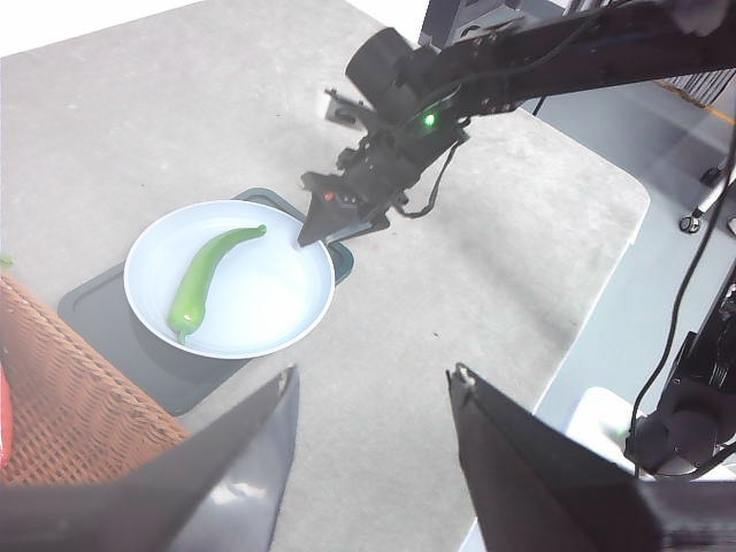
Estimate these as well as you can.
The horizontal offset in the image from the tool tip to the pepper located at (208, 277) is 0.170m to the left.
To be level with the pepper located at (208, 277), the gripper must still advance 0.381m.
